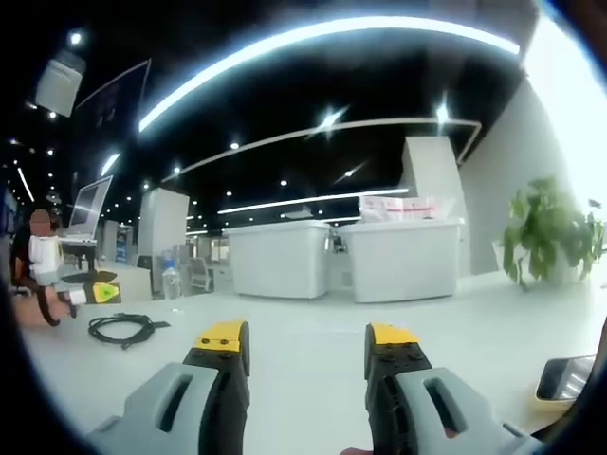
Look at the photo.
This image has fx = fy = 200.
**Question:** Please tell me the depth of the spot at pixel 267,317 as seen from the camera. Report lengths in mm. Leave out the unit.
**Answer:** 475

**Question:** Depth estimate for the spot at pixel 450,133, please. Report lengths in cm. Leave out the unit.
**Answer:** 241

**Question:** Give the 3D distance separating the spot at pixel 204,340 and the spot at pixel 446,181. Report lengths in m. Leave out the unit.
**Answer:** 2.97

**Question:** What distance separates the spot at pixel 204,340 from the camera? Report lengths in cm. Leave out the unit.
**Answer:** 8

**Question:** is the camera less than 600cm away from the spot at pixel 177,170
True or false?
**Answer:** True.

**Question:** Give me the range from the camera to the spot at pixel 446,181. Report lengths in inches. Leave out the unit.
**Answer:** 89

